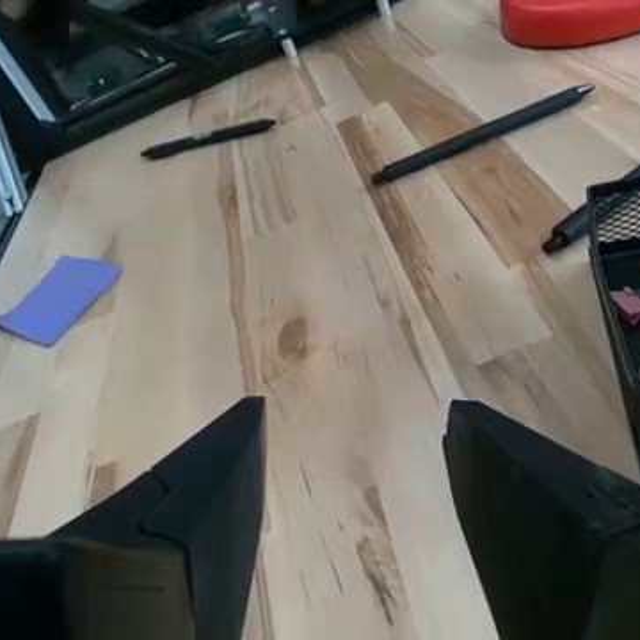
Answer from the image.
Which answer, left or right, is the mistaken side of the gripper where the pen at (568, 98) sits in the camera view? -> left
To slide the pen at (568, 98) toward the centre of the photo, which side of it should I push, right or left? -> right
